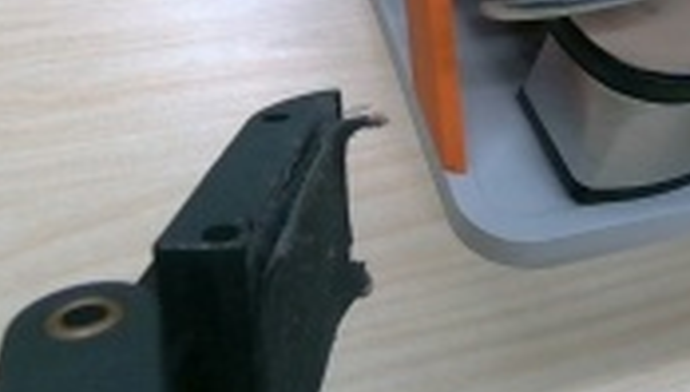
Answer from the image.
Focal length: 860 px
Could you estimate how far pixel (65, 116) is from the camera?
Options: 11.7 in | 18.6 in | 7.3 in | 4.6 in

11.7 in

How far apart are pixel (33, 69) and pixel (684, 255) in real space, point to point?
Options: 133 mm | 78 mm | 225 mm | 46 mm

225 mm

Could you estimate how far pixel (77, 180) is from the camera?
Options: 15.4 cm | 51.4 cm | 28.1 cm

28.1 cm

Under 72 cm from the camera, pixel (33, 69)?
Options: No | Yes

Yes

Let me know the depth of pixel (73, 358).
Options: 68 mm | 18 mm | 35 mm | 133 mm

68 mm

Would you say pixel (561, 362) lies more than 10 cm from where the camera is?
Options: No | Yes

Yes

